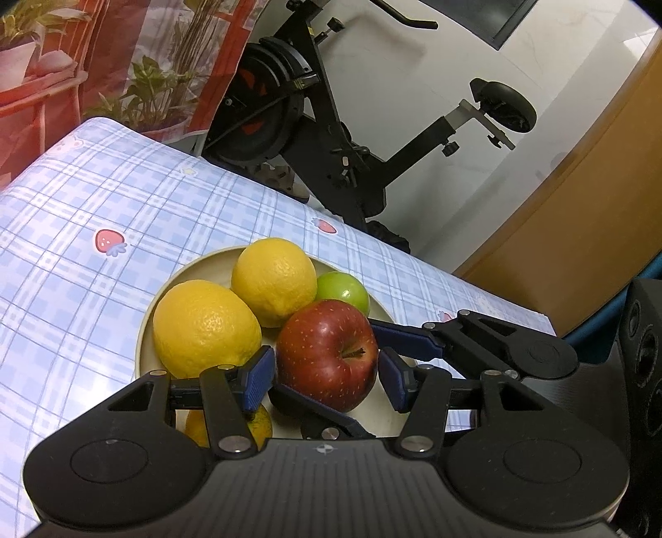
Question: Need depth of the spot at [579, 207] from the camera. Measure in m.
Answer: approximately 0.436 metres

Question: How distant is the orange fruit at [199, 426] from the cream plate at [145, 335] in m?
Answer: approximately 0.058 metres

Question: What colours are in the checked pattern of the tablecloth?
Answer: light blue and white

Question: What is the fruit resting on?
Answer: The fruit is resting on a round plate on the table.

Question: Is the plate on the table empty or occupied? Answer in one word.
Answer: occupied

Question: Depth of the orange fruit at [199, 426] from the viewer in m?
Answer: approximately 0.114 metres

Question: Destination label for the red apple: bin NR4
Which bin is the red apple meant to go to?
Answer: bin NR4

